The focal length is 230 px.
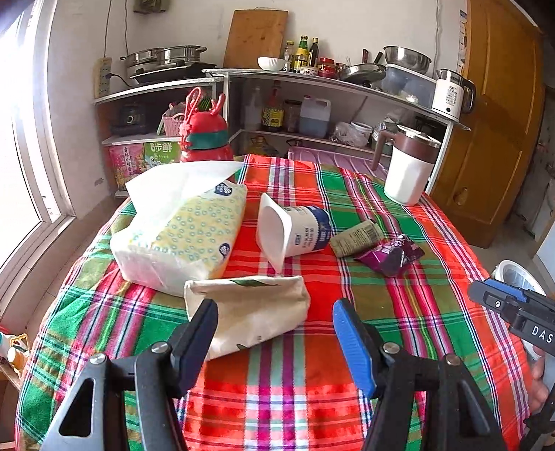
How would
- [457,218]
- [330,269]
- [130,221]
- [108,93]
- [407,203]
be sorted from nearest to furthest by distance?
[330,269] → [130,221] → [407,203] → [108,93] → [457,218]

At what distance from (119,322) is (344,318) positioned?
17.7 cm

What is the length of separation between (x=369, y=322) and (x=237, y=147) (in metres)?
1.146

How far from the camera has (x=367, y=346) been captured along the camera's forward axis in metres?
0.073

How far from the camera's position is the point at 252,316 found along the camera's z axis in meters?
0.151

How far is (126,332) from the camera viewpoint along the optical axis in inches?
5.55

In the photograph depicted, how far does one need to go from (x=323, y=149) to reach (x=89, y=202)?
1315 mm

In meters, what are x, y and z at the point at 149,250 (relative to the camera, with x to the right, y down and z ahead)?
(-0.099, 0.017, 0.155)

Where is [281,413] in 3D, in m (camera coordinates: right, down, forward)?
(0.003, 0.125, 0.114)

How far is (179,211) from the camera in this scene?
18.9 centimetres

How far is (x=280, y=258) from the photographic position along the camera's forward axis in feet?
0.676

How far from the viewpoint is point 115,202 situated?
44.46 inches

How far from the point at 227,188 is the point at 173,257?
0.102m

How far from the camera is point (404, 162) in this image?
1.092 ft

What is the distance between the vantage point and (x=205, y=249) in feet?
0.574

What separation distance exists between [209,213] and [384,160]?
1314 mm

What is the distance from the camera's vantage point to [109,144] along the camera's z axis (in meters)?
0.906

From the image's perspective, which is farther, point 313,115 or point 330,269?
point 313,115

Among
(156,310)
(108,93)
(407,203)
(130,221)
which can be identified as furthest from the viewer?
(108,93)

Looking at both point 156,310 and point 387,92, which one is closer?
point 156,310

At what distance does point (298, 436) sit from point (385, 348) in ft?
0.322

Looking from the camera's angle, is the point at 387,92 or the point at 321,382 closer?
the point at 321,382

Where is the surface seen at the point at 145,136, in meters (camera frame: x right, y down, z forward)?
(-0.640, -0.447, 0.920)
